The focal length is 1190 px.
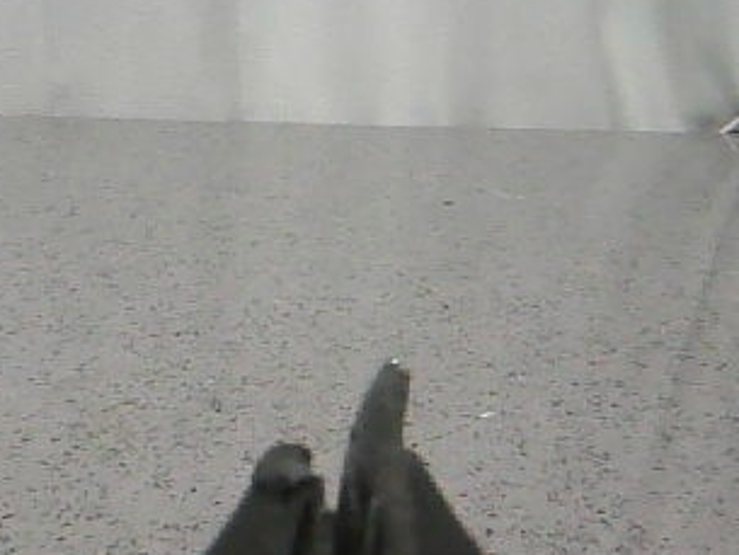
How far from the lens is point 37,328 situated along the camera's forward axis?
0.442 meters

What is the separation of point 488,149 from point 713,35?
17.5 cm

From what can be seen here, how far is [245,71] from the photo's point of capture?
779mm

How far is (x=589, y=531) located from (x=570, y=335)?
0.141 metres

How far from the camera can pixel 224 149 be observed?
2.351 feet

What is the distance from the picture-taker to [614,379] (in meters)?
0.417

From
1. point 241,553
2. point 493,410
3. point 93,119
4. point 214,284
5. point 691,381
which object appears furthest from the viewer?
point 93,119

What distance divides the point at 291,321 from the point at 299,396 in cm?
6.9

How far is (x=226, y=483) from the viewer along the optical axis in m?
0.338

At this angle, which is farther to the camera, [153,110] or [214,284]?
[153,110]

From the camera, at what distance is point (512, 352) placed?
0.435 meters

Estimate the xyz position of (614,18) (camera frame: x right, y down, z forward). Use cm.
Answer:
(16.0, -17.0, 77.8)

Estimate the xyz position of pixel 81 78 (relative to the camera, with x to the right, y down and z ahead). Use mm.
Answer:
(-188, -130, 772)

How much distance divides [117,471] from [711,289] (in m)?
0.278

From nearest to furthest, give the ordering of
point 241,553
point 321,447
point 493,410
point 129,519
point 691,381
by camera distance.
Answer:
point 241,553 → point 129,519 → point 321,447 → point 493,410 → point 691,381

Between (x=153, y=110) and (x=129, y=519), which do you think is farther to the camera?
(x=153, y=110)

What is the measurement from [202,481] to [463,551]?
0.250 metres

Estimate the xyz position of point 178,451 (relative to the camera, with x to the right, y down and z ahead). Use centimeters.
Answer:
(-5.7, 5.2, 35.4)

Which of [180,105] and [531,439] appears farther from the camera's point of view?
[180,105]

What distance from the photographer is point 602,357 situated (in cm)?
43.3

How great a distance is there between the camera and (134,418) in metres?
0.374

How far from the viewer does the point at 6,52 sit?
2.501ft

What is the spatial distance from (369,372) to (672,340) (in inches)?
4.78
